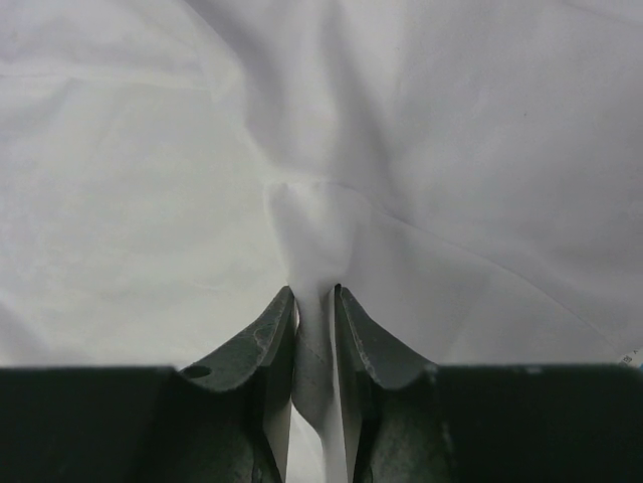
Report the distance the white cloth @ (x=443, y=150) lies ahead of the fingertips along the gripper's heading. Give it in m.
0.056 metres forward.
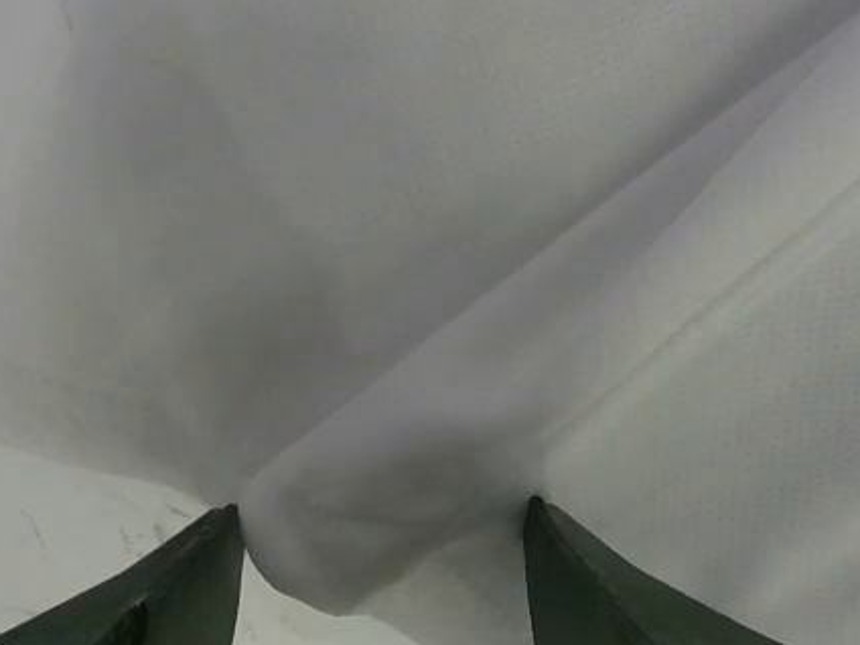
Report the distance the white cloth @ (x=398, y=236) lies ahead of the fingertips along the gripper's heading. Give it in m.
0.027 metres forward.
